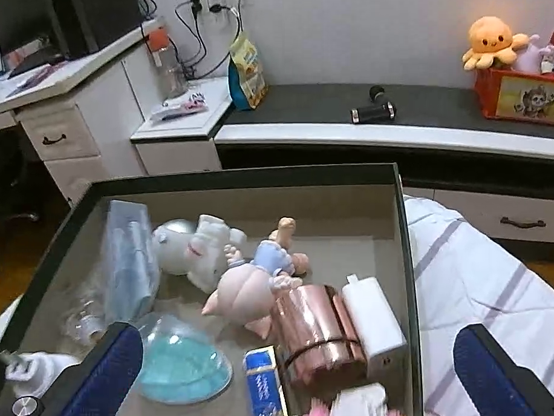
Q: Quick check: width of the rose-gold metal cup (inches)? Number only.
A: 1.7
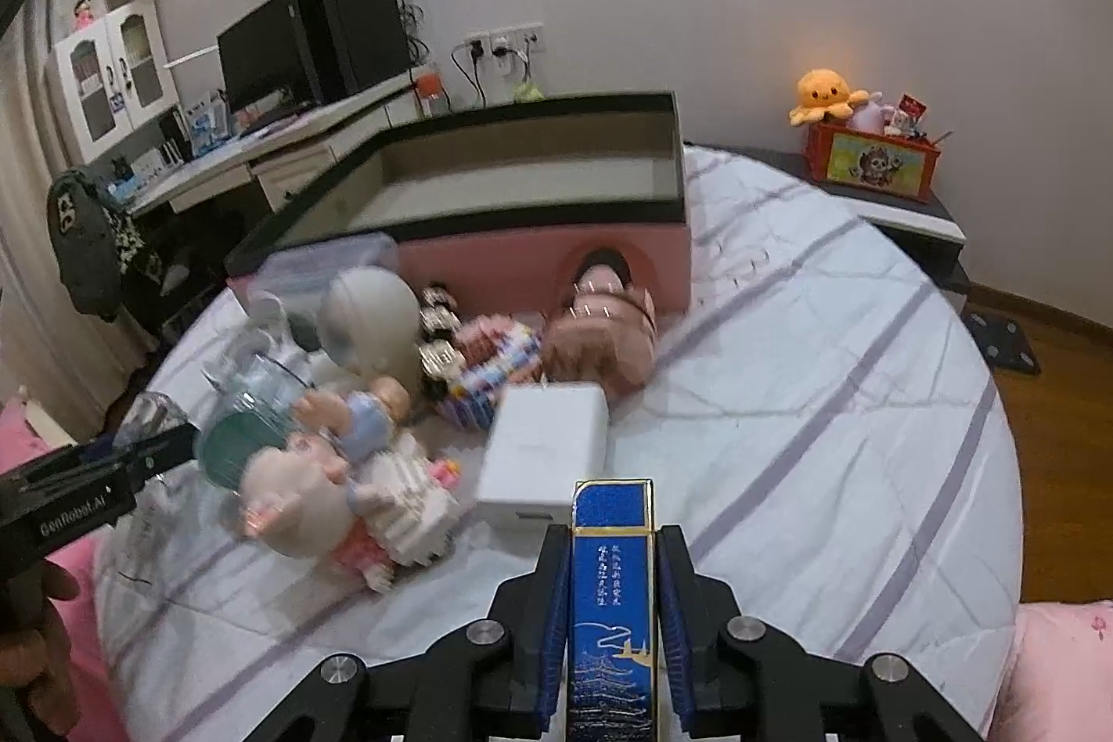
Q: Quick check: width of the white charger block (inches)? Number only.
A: 1.6
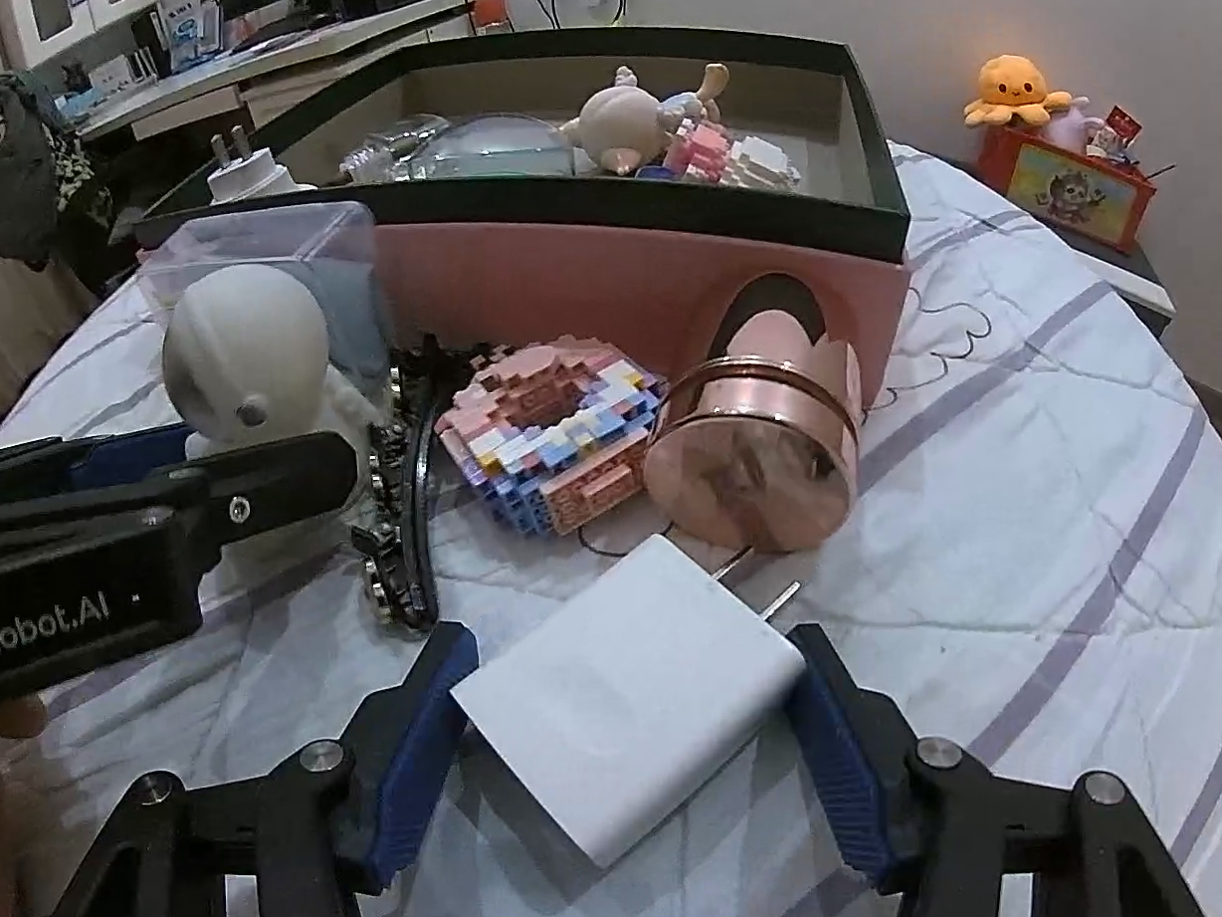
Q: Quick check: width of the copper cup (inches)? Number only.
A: 1.6
